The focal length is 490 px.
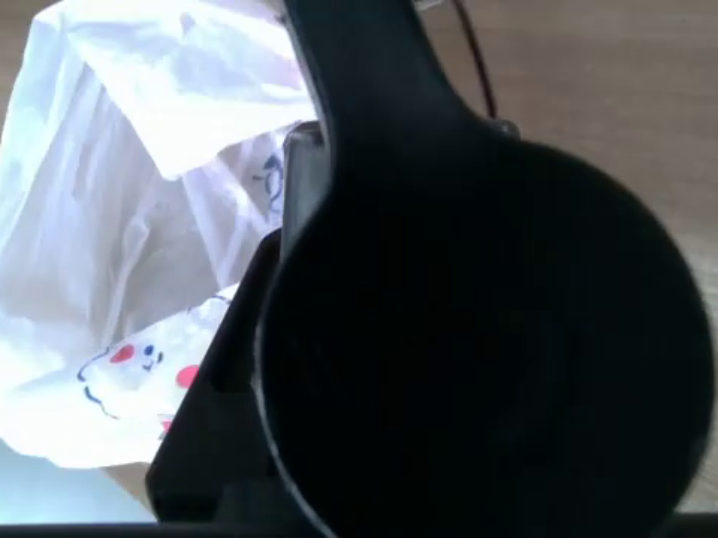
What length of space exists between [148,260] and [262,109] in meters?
0.147

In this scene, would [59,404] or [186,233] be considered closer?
[59,404]

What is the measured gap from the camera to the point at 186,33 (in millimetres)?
280

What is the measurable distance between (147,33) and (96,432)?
237 millimetres

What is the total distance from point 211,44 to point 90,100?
0.114 m

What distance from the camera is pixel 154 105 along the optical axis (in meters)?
0.300

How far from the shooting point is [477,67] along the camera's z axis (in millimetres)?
284

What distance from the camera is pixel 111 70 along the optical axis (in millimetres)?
303

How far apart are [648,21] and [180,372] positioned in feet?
0.970

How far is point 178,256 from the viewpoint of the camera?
0.340 meters

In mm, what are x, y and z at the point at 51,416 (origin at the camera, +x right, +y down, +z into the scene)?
(-167, 80, 252)

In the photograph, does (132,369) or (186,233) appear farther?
(186,233)

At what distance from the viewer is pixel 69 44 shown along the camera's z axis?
0.306 meters

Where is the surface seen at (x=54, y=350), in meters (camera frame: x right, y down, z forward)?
(-0.218, 0.058, 0.334)

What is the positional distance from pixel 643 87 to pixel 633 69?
0.012 m

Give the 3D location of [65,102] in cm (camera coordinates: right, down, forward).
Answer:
(-20.2, -11.5, 32.0)

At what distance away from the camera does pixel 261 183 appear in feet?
1.039

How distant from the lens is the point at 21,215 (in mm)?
324

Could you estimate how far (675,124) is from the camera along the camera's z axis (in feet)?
0.787

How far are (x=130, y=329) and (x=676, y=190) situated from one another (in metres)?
0.336
